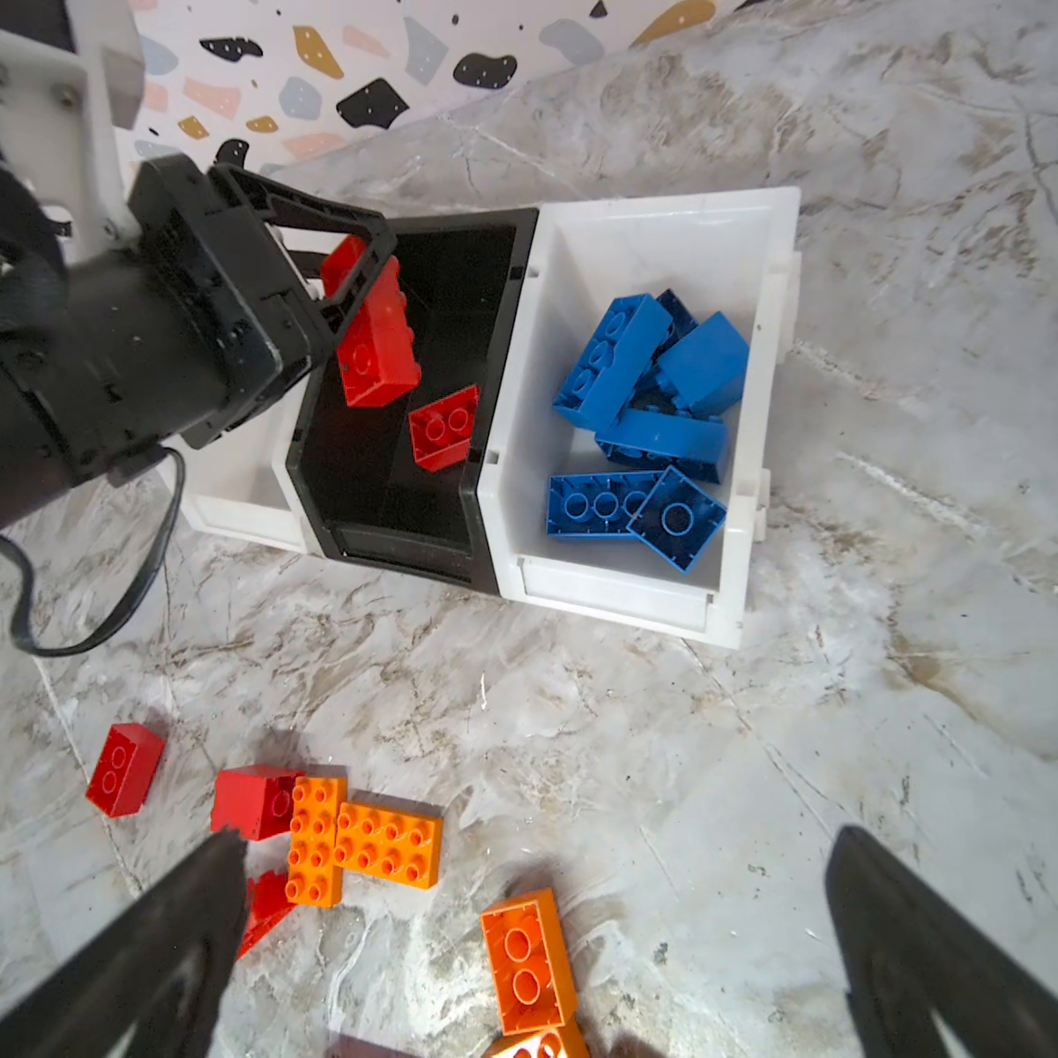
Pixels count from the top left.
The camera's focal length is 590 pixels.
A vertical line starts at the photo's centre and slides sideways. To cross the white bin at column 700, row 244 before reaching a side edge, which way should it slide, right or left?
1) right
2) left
1) right
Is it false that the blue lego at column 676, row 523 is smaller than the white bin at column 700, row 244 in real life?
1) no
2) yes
1) no
